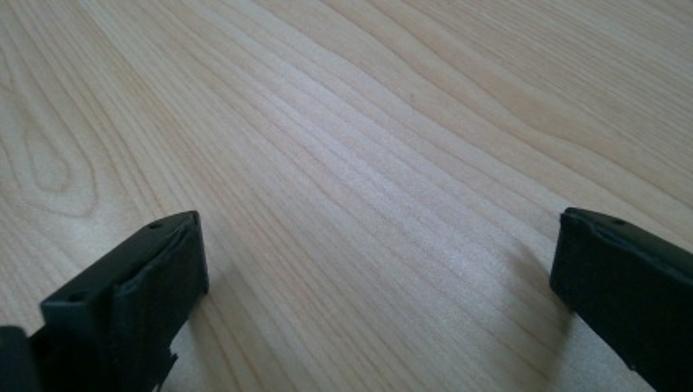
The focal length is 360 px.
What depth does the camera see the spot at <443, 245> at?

approximately 10.0 cm

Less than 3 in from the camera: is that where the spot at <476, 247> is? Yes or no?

no

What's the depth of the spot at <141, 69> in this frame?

approximately 13.0 cm

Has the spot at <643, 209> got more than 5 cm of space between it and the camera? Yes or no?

yes

